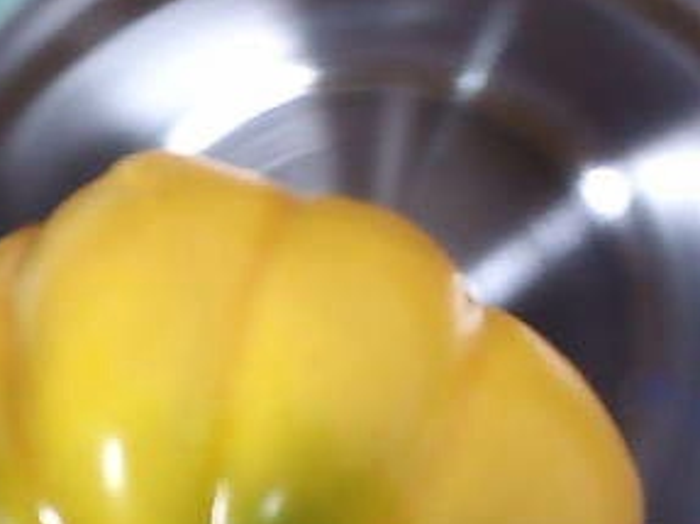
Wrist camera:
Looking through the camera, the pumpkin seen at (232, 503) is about 8 centimeters away.
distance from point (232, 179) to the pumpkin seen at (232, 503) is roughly 3 centimeters
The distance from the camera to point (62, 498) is 8 centimeters.
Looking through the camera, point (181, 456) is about 8 centimeters away.
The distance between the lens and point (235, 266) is 9 centimeters.
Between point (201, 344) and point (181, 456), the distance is 1 centimeter.
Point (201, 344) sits 9 centimeters from the camera.
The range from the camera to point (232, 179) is 10 centimeters.
